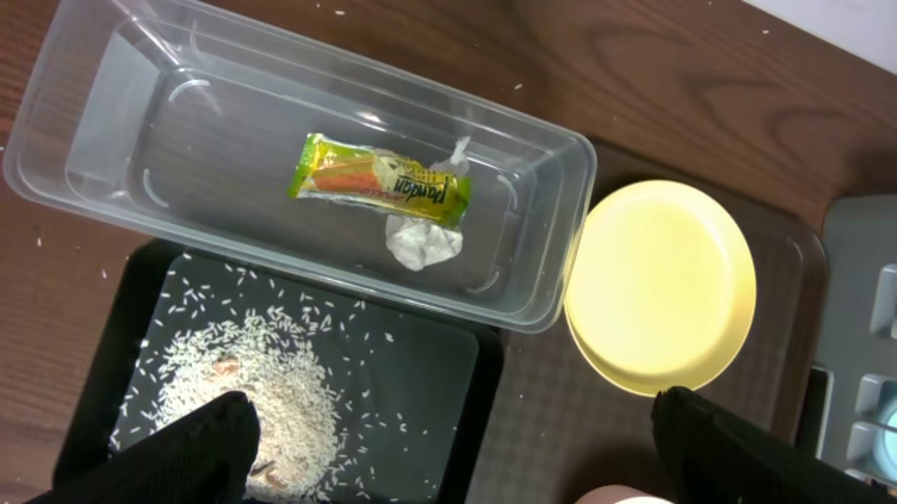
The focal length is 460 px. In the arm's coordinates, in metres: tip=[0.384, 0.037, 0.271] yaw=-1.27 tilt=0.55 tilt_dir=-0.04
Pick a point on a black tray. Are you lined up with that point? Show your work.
Black tray: pixel (428, 377)
Going straight down, the gripper lands at: (380, 315)
Error right in the picture: about 0.040 m
Error up in the picture: about -0.051 m
Picture right, in the arm's axes = (cos(yaw), sin(yaw)) = (cos(-1.27), sin(-1.27)) = (0.296, -0.955)
Picture up, in the arm's axes = (-sin(yaw), cos(yaw)) = (0.955, 0.296)
Move = error right * picture right + error up * picture up = 0.040 * (0.296, -0.955) + (-0.051) * (0.955, 0.296) = (-0.037, -0.053) m
New position = tip + move = (0.384, 0.037) + (-0.037, -0.053) = (0.347, -0.016) m
Length of the move = sqrt((-0.037)^2 + (-0.053)^2) = 0.065 m
Lined up (within 0.02 m)? 0.065 >= 0.02, so no
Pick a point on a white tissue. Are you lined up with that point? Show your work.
White tissue: pixel (425, 244)
Going straight down, the gripper lands at: (380, 315)
Error right in the picture: about 0.030 m
Error up in the picture: about 0.056 m
Picture right, in the arm's axes = (cos(yaw), sin(yaw)) = (cos(-1.27), sin(-1.27)) = (0.296, -0.955)
Picture up, in the arm's axes = (-sin(yaw), cos(yaw)) = (0.955, 0.296)
Move = error right * picture right + error up * picture up = 0.030 * (0.296, -0.955) + 0.056 * (0.955, 0.296) = (0.062, -0.012) m
New position = tip + move = (0.384, 0.037) + (0.062, -0.012) = (0.446, 0.025) m
Length of the move = sqrt(0.062^2 + (-0.012)^2) = 0.063 m
Lined up (within 0.02 m)? 0.063 >= 0.02, so no
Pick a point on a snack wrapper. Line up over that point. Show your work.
Snack wrapper: pixel (346, 174)
Going straight down, the gripper lands at: (380, 315)
Error right in the picture: about -0.029 m
Error up in the picture: about 0.107 m
Picture right, in the arm's axes = (cos(yaw), sin(yaw)) = (cos(-1.27), sin(-1.27)) = (0.296, -0.955)
Picture up, in the arm's axes = (-sin(yaw), cos(yaw)) = (0.955, 0.296)
Move = error right * picture right + error up * picture up = -0.029 * (0.296, -0.955) + 0.107 * (0.955, 0.296) = (0.094, 0.059) m
New position = tip + move = (0.384, 0.037) + (0.094, 0.059) = (0.478, 0.096) m
Length of the move = sqrt(0.094^2 + 0.059^2) = 0.111 m
Lined up already (within 0.02 m)? 0.111 >= 0.02, so no
